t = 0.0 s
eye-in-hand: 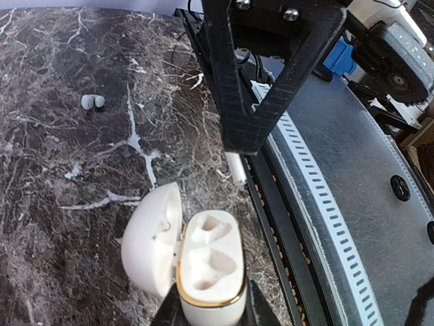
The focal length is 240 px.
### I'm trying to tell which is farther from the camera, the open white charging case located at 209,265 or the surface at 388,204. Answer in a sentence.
It would be the surface at 388,204.

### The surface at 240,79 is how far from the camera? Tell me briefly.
394 millimeters from the camera.

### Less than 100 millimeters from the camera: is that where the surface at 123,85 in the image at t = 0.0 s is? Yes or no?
no

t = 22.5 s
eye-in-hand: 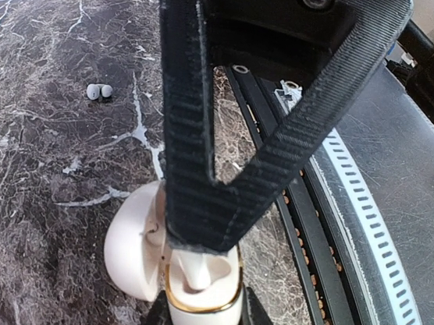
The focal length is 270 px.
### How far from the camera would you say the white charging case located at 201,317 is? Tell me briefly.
Estimated at 60 millimeters.

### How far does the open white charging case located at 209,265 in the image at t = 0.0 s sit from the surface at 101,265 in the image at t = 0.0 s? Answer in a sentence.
That's roughly 120 millimeters.

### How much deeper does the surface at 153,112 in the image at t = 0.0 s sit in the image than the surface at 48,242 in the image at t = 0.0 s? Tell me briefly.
Around 124 millimeters deeper.

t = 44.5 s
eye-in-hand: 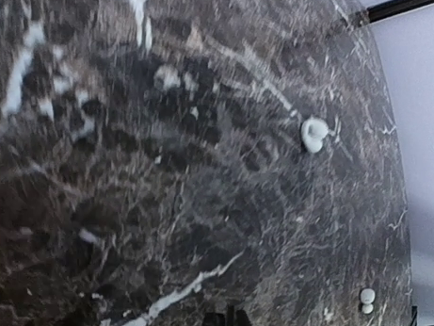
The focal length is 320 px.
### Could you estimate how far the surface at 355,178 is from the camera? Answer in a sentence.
I'd say 333 millimeters.

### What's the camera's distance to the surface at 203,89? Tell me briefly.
About 168 millimeters.

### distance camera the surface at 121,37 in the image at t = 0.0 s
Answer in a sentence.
The surface at 121,37 in the image at t = 0.0 s sits about 357 millimeters away.

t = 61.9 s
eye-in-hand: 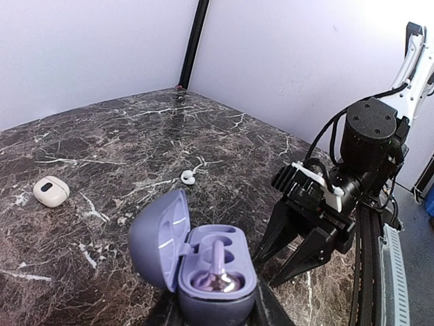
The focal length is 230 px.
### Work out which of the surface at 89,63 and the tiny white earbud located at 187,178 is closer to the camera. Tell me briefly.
The tiny white earbud located at 187,178, it seems.

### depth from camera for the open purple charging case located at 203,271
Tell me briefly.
Somewhere near 73 millimeters.

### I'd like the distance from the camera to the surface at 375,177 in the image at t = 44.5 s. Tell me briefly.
Roughly 402 millimeters from the viewpoint.

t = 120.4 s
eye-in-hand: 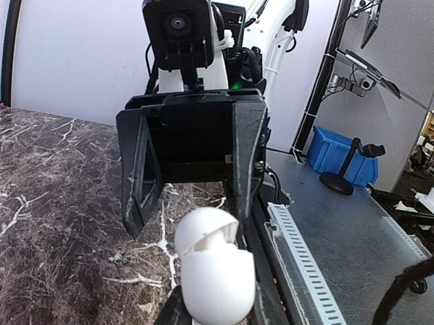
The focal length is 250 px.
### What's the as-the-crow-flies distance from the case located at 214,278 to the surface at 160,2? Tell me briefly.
Roughly 125 millimeters.

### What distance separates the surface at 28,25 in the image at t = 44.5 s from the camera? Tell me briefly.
About 100 millimeters.

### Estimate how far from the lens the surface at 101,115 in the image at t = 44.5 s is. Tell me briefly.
Approximately 121 millimeters.

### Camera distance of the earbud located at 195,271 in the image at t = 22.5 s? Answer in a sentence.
I'd say 65 millimeters.

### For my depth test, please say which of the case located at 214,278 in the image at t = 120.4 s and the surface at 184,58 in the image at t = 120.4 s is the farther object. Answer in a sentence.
I think the surface at 184,58 in the image at t = 120.4 s.

